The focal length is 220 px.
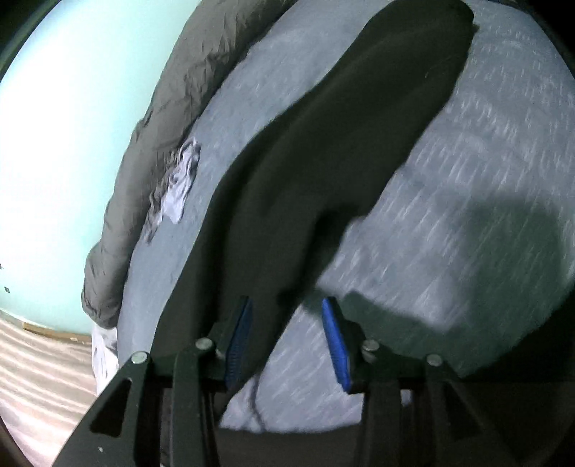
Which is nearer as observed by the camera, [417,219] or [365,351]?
[365,351]

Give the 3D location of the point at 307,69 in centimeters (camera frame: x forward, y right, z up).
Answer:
(23.3, 2.8, 24.3)

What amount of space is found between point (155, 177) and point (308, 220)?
2.280ft

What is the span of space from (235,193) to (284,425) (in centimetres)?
20.4

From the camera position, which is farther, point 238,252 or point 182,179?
point 182,179

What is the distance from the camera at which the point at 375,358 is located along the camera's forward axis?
0.226ft

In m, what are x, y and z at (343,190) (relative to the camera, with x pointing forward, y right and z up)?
(0.143, 0.038, 0.038)

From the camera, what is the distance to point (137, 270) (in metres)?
0.65

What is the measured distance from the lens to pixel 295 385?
0.452 feet

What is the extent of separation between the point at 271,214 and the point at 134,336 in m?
0.72

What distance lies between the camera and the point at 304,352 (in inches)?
5.57

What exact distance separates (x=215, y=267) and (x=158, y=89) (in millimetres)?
770

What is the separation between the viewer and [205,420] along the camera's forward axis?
0.04 meters

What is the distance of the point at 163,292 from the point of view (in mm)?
383

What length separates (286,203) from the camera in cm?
16.7

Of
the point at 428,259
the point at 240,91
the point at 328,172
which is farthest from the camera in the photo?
the point at 240,91

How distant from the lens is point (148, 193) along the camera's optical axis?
64.5cm

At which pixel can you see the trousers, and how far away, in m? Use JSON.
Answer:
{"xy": [323, 162], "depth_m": 0.153}
